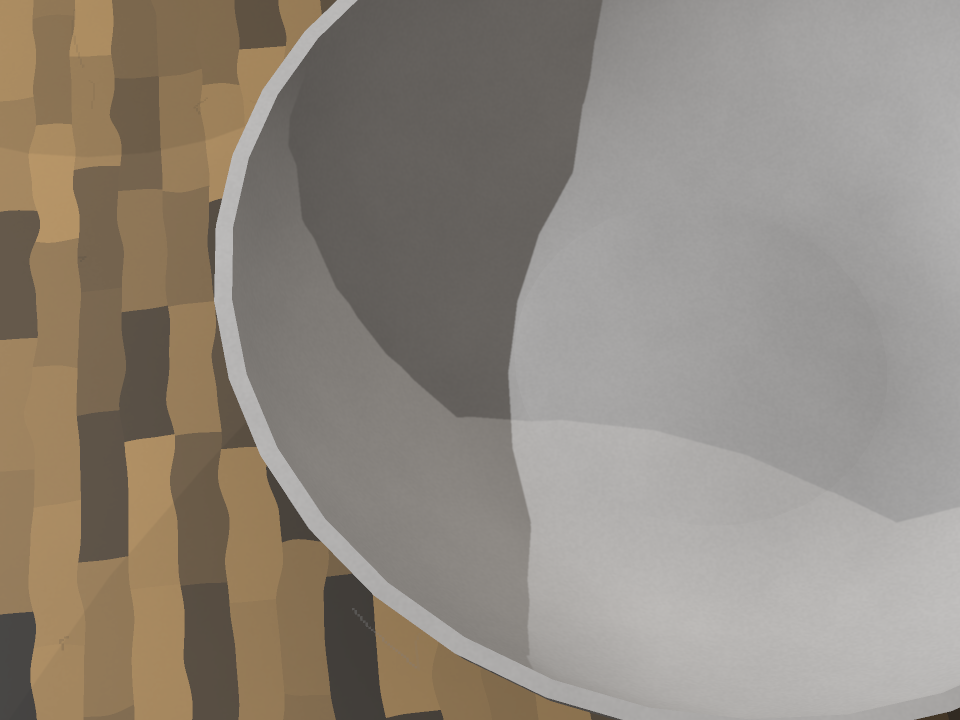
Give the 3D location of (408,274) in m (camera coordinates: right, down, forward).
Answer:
(-0.014, -0.016, 0.345)

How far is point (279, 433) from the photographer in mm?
296

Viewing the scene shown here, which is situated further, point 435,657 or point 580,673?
point 435,657

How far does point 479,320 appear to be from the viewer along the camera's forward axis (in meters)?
0.346

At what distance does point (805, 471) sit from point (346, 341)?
88 millimetres

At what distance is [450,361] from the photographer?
1.118 ft

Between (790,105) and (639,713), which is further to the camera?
(790,105)

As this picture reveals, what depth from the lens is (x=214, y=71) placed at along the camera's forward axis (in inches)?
15.01

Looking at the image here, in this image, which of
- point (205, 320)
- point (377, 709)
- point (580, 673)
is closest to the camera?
point (580, 673)

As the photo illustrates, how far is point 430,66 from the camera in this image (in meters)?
0.353

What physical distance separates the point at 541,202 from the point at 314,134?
0.051 meters

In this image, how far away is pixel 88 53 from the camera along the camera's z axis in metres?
0.383

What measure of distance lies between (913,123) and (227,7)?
0.148m

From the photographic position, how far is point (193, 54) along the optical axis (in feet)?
1.258

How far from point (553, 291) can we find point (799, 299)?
0.048 m

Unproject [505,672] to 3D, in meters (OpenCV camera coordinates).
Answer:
(0.004, 0.047, 0.270)

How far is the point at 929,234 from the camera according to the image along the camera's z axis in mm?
354

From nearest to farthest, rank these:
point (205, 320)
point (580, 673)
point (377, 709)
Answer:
point (580, 673), point (377, 709), point (205, 320)

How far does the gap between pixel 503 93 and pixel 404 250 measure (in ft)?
0.132

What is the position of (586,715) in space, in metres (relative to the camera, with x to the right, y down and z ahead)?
(0.018, 0.061, 0.311)

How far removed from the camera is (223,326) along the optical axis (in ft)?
0.983

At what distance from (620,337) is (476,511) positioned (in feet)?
0.157
